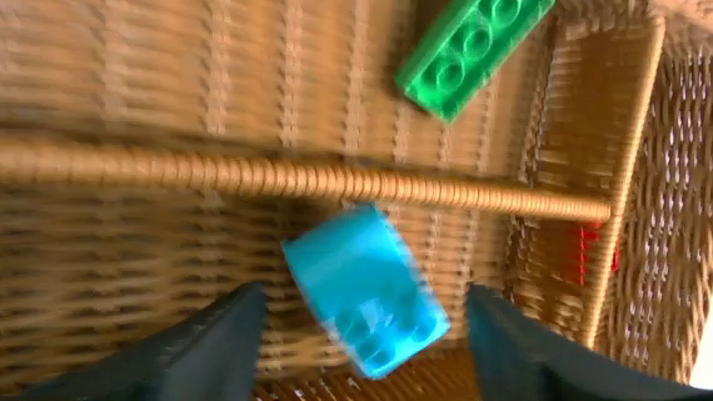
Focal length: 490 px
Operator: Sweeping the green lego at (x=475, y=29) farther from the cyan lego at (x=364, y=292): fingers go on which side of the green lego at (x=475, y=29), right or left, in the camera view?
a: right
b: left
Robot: b
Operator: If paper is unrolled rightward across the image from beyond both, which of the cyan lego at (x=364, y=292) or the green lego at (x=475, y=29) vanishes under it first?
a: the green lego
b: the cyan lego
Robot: b
